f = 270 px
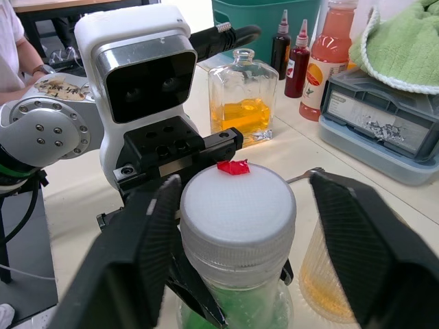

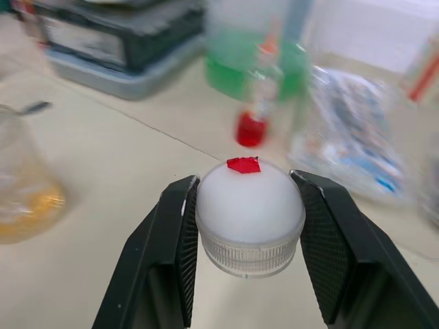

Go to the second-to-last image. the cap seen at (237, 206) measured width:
1.5 inches
